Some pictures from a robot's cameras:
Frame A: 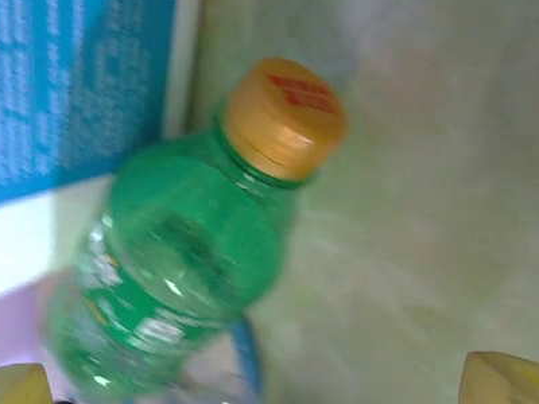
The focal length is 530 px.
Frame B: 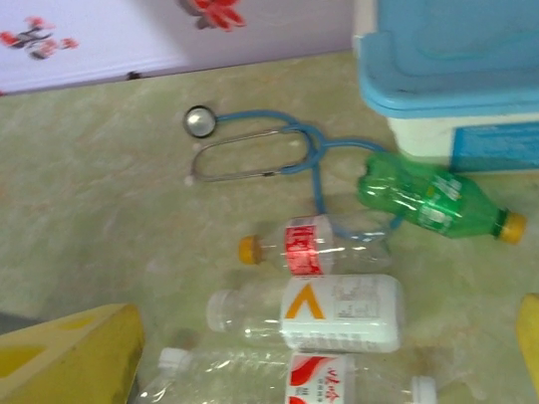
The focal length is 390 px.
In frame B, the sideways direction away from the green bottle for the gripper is left.
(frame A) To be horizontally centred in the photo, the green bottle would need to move right.
